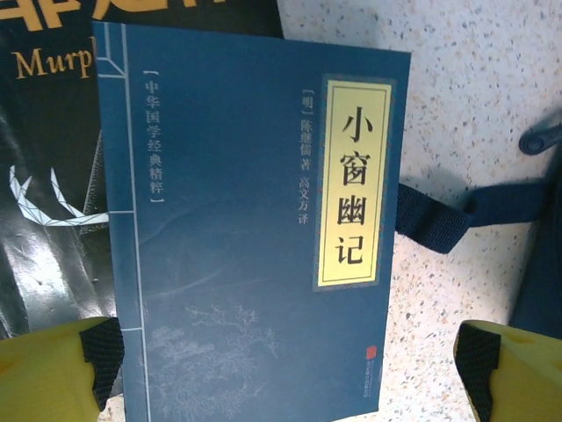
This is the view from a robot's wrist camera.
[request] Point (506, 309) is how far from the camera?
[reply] 23.6cm
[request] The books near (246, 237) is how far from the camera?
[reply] 14.4cm
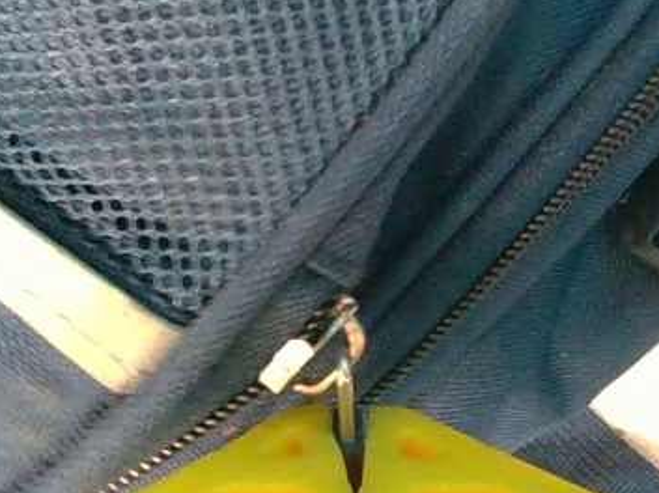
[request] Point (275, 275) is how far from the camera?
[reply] 8.2cm
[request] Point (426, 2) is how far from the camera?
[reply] 7.7cm
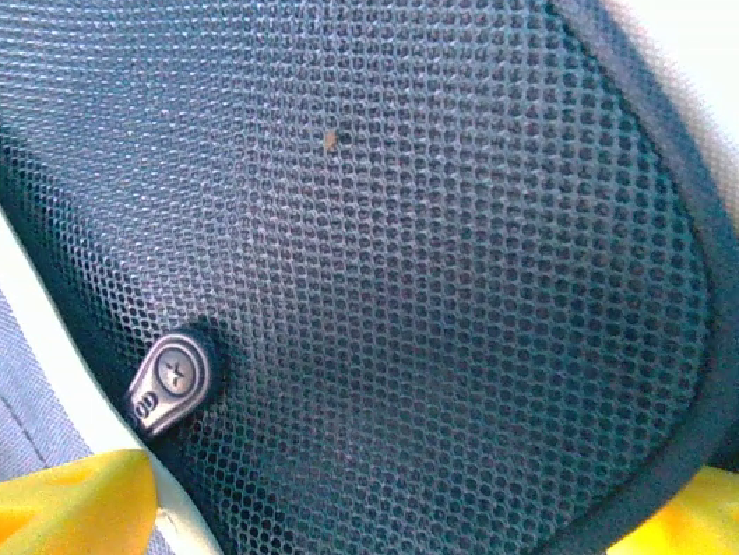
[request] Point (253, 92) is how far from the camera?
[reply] 9.1cm
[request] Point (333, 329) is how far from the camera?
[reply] 8.9cm
